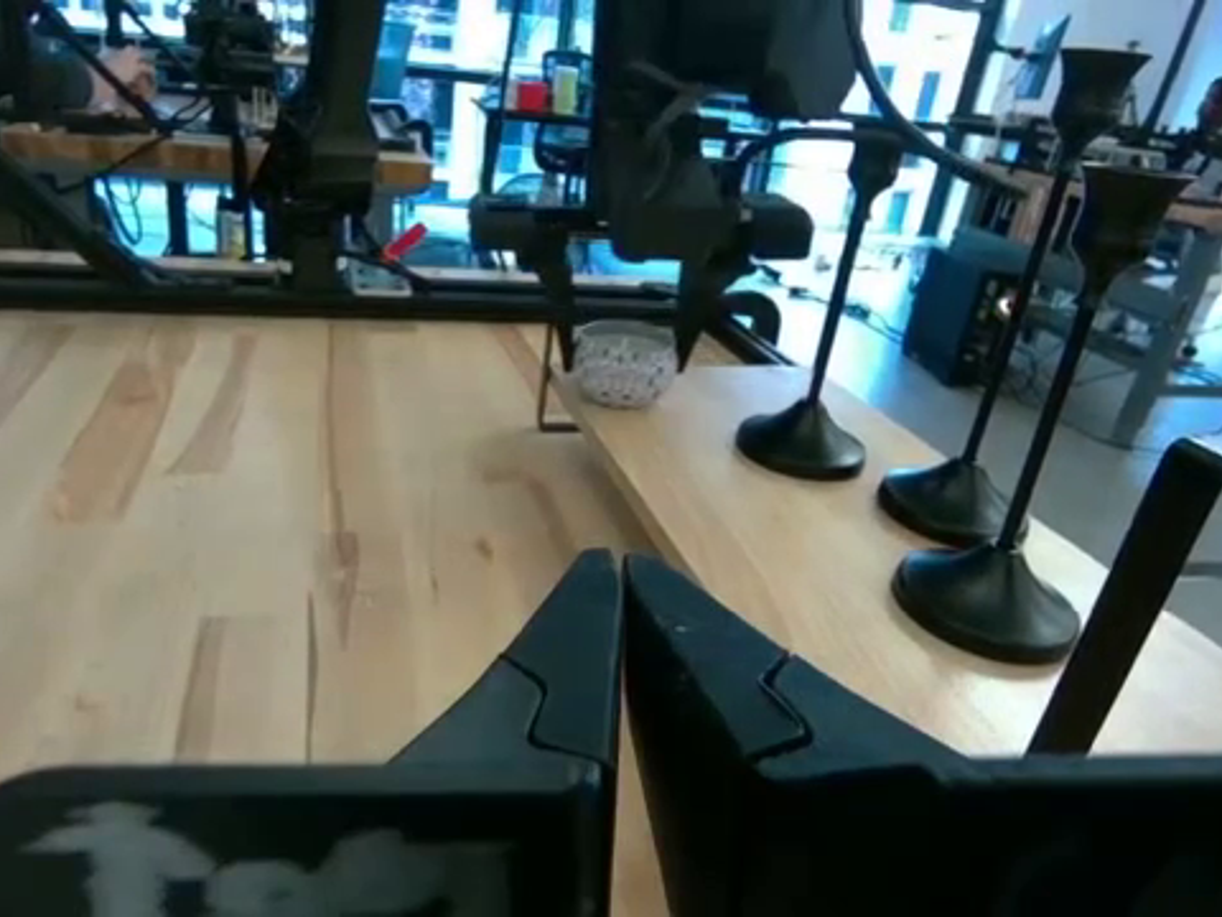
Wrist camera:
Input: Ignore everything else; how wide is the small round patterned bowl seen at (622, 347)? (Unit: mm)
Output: Around 56 mm across.
